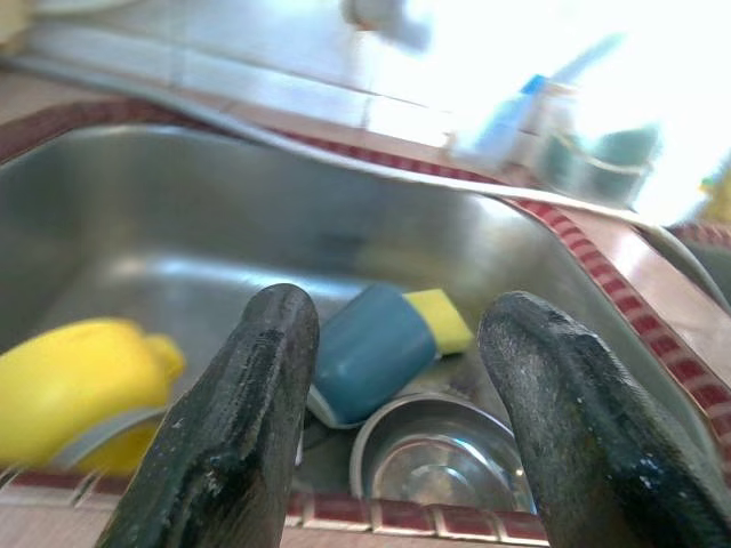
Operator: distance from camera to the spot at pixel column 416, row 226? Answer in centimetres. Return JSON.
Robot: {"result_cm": 44.0}
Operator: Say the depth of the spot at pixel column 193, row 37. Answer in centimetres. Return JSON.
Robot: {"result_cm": 42.2}
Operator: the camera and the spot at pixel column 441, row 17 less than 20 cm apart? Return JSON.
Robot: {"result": false}
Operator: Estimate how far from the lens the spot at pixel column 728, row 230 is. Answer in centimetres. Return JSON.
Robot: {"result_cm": 50.0}
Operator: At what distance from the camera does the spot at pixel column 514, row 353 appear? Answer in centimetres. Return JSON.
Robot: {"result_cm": 8.9}
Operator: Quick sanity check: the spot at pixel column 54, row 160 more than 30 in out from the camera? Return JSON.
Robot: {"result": false}
